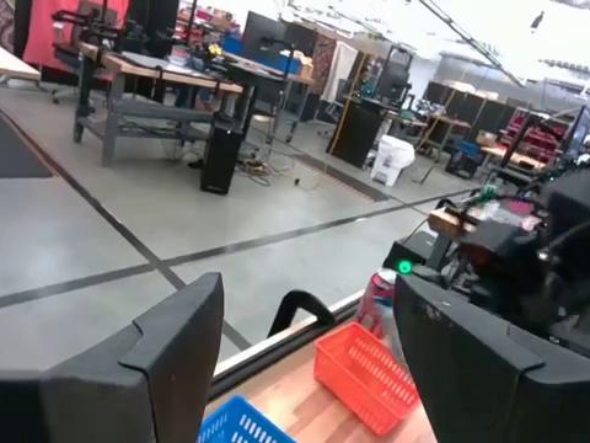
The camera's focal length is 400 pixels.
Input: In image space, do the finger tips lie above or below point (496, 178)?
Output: Below
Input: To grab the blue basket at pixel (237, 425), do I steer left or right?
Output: Left
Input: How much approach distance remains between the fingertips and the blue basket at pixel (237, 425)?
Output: About 0.240 metres
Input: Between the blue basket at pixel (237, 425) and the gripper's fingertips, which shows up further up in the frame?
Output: The gripper's fingertips
